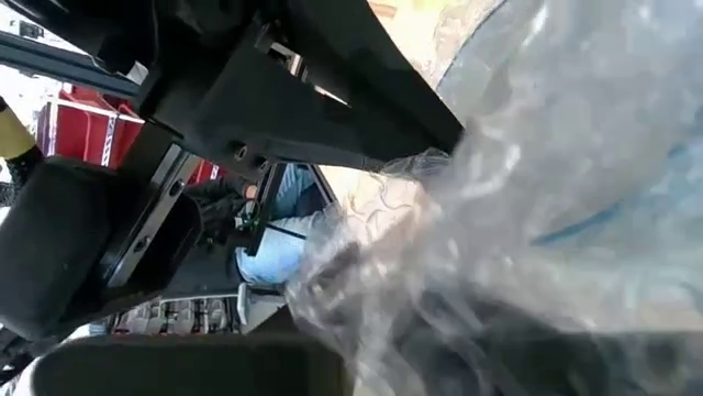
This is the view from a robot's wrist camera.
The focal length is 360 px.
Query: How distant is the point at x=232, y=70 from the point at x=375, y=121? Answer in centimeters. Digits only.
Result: 4.0
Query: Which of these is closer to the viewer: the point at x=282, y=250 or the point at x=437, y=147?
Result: point at x=437, y=147
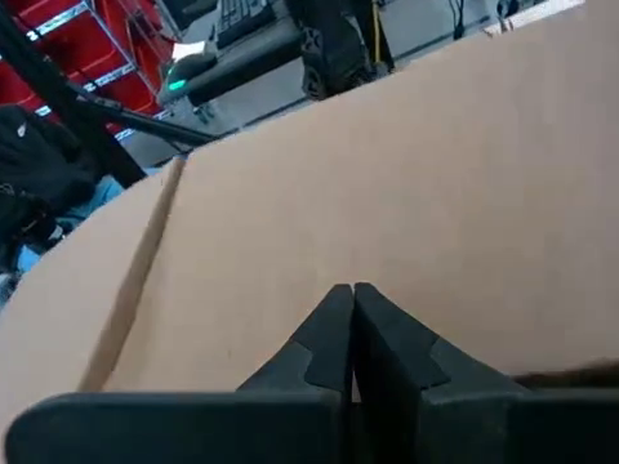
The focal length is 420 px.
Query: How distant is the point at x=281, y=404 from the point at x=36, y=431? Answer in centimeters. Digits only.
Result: 2.1
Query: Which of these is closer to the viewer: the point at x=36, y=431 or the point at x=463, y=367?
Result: point at x=36, y=431
